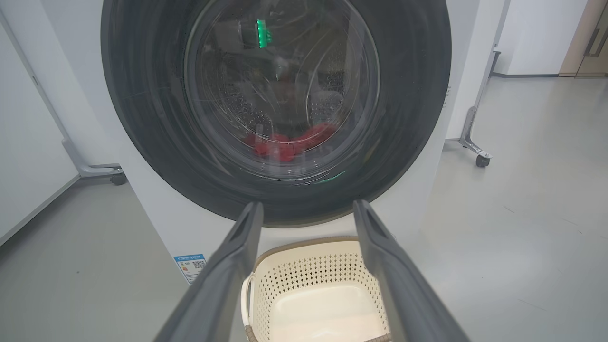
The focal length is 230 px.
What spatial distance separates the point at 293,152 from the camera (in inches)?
17.64

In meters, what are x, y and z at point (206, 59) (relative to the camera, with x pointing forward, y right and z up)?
(0.358, -0.154, 0.190)

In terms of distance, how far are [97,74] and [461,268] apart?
3.060ft

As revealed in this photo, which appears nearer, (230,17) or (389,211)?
(230,17)

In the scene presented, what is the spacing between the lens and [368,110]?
0.40 metres

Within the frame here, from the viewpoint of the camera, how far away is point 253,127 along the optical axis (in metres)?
0.45

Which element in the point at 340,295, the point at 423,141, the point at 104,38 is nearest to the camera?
the point at 104,38

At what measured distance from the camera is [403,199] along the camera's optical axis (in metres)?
0.50

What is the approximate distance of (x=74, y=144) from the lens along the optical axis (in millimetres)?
898

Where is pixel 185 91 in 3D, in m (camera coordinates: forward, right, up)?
(0.363, -0.190, 0.142)

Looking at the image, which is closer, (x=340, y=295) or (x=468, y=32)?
(x=468, y=32)

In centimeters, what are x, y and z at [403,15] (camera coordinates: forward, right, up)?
(31.4, 13.7, 22.9)

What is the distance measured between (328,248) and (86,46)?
0.53 m

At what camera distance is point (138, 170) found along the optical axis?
1.337 ft

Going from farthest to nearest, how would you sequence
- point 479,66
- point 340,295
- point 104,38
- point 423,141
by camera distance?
point 479,66, point 340,295, point 423,141, point 104,38

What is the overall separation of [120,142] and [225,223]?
240 mm

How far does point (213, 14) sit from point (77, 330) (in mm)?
614

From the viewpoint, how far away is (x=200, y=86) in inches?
14.64

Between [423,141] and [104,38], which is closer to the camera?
[104,38]

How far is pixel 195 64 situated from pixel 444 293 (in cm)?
74.8

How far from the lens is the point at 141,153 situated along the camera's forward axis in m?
0.36

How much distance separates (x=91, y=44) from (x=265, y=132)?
0.28m

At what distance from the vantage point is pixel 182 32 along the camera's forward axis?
313mm
